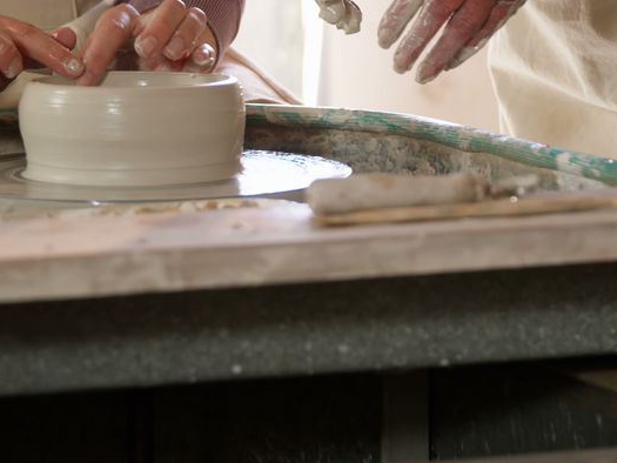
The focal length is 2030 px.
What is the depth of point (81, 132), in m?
1.413
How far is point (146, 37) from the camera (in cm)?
158.6
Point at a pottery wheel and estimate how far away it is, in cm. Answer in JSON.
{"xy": [22, 193], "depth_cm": 138.0}
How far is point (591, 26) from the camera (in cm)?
176.5
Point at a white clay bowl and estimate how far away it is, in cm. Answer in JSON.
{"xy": [132, 129], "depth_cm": 140.5}
